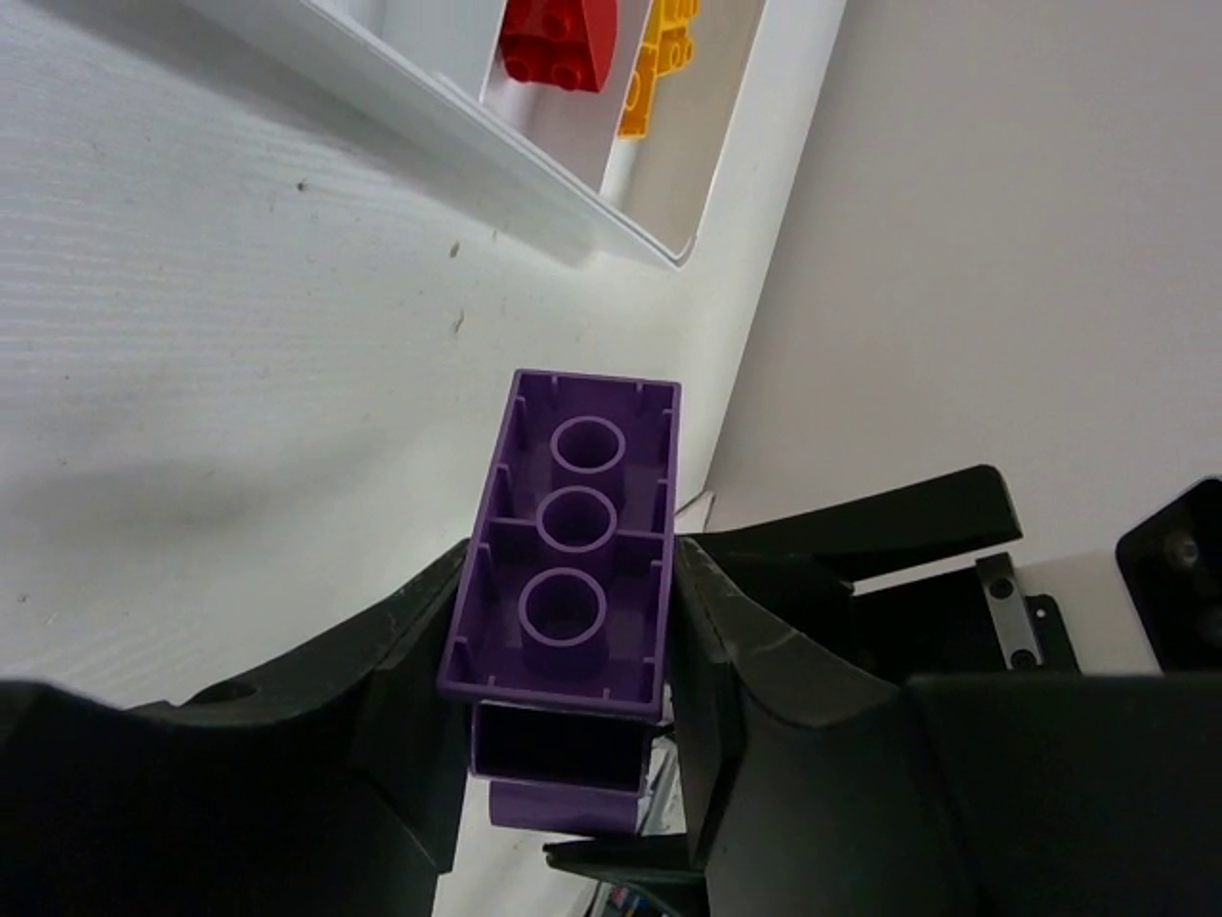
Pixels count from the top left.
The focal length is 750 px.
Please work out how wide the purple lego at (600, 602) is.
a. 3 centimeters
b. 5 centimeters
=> a
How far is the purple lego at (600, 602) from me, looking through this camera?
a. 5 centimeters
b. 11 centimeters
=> b
